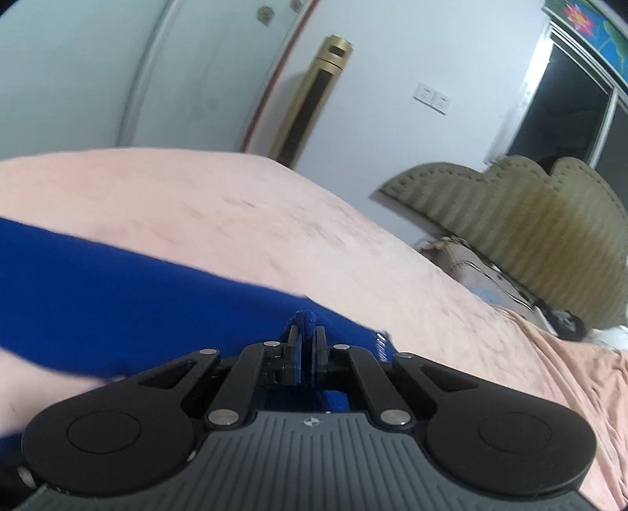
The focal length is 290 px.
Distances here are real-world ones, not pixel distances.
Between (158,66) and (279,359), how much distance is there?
0.977 meters

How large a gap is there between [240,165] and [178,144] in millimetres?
617

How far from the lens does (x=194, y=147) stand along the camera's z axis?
1.095 metres

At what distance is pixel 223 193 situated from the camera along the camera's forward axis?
0.421m

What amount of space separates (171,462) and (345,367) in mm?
65

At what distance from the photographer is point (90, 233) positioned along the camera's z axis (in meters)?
0.217

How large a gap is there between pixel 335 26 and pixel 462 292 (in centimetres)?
136.7

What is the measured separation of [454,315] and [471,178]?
100.1cm

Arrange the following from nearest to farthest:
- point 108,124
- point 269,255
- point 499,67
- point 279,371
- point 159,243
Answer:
1. point 279,371
2. point 159,243
3. point 269,255
4. point 108,124
5. point 499,67

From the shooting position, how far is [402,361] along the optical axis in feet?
0.282

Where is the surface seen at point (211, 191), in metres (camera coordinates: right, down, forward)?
(-0.146, -0.107, 0.405)

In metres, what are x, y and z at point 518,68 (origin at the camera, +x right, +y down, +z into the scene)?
(1.021, -0.959, 0.920)

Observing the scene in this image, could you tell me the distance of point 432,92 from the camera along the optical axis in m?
1.112

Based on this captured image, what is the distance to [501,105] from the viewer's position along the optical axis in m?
1.030

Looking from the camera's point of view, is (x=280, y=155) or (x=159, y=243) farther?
(x=280, y=155)

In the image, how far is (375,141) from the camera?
4.150 ft

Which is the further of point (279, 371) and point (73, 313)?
point (73, 313)

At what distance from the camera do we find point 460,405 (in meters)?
0.057

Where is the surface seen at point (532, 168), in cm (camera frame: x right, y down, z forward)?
(104.5, -45.1, 103.2)

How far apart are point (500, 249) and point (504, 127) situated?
0.603 meters

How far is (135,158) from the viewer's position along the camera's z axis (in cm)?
37.7

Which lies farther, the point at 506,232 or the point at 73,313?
the point at 506,232

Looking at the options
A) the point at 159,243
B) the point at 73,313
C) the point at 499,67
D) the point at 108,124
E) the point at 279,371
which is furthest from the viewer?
the point at 499,67
